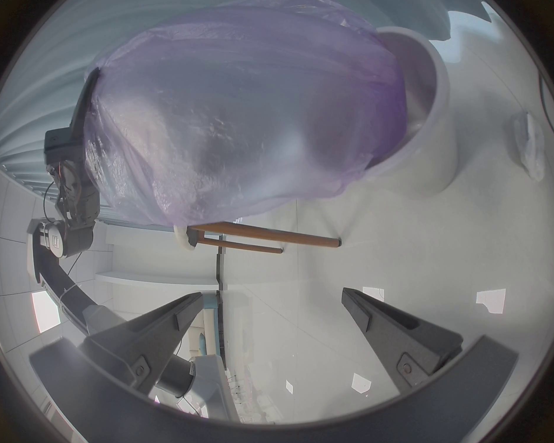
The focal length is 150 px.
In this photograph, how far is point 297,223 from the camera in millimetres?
658

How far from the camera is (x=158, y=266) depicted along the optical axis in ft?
8.863

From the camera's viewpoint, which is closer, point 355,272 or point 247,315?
point 355,272

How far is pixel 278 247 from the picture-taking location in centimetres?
81.1

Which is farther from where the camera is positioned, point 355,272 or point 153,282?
point 153,282

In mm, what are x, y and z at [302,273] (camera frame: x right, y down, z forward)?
(103, 208, 589)

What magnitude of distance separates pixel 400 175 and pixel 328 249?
295mm

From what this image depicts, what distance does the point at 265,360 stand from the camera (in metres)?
0.801

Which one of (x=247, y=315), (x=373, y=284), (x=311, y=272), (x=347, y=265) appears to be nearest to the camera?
(x=373, y=284)

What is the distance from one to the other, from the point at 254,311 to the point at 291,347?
1.796ft

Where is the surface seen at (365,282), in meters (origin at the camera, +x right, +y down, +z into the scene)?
(0.223, 0.153, 0.335)

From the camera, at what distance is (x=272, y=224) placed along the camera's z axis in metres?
0.901

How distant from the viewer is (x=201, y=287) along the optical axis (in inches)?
113.30

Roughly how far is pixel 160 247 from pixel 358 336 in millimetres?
3665

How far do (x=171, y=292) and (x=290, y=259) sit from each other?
3.250 m

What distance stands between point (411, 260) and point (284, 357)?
2.439 feet

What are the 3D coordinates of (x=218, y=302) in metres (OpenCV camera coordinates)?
(-1.274, 1.759, 2.953)

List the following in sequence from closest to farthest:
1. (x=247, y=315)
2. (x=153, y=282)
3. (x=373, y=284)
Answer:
1. (x=373, y=284)
2. (x=247, y=315)
3. (x=153, y=282)

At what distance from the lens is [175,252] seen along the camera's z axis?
9.501ft

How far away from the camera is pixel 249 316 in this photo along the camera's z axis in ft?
3.805

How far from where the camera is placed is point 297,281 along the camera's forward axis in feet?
2.021

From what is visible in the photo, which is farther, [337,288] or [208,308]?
[208,308]

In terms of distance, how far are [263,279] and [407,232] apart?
34.55 inches
